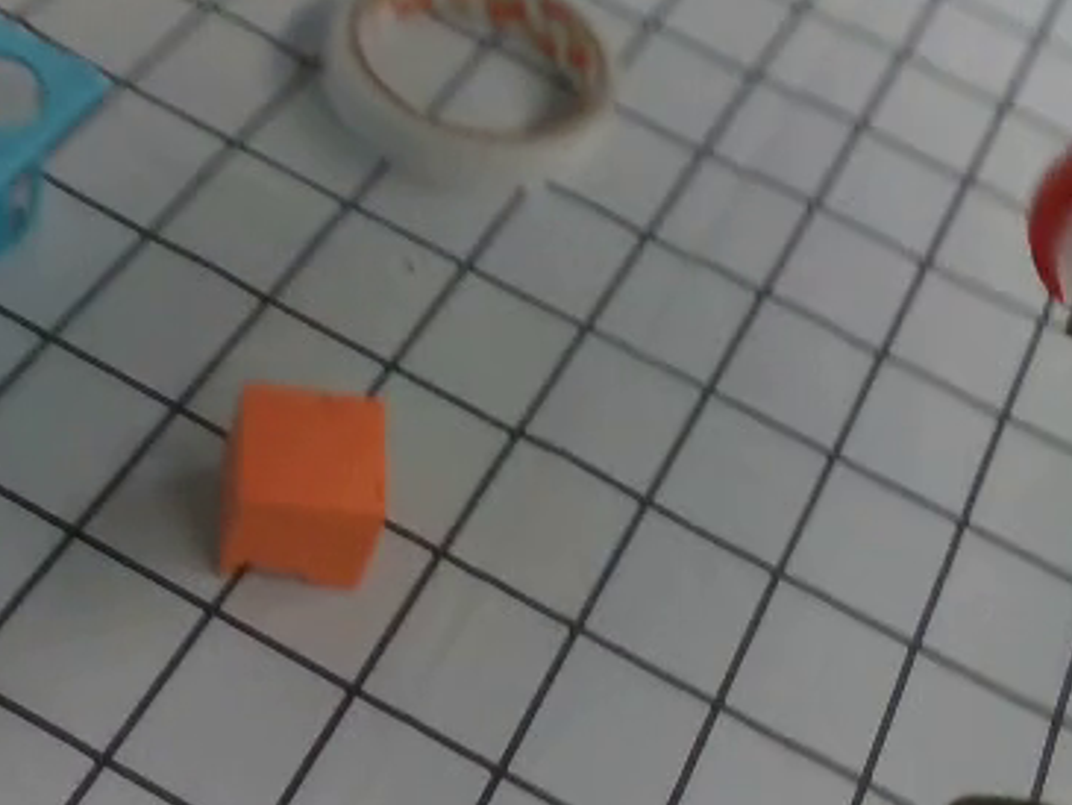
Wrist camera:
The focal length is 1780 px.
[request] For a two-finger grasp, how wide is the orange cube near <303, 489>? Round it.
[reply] About 4 cm across.
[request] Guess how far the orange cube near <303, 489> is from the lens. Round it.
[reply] The camera is 41 cm from the orange cube near <303, 489>.
